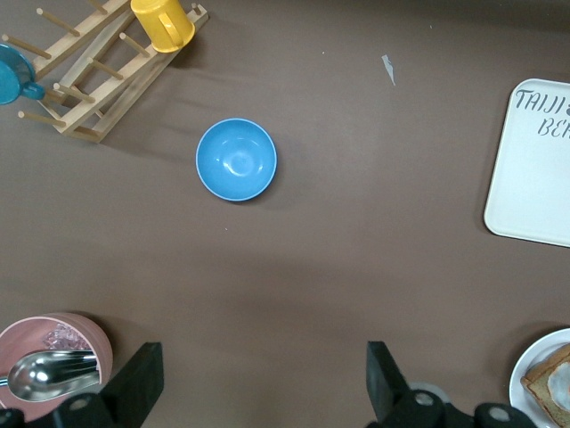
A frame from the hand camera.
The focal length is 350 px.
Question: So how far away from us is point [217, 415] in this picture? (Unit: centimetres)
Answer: I'd estimate 65.9 centimeters.

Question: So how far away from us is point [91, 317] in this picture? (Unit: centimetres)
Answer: I'd estimate 66.0 centimeters.

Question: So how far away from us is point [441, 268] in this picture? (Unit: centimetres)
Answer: I'd estimate 60.7 centimeters.

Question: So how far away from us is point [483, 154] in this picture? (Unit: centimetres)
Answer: I'd estimate 58.5 centimeters.

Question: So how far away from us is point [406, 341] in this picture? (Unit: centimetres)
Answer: I'd estimate 62.2 centimeters.

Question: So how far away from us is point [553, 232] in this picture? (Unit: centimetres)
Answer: I'd estimate 58.5 centimeters.

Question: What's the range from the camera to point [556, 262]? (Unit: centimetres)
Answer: 59.3 centimeters.

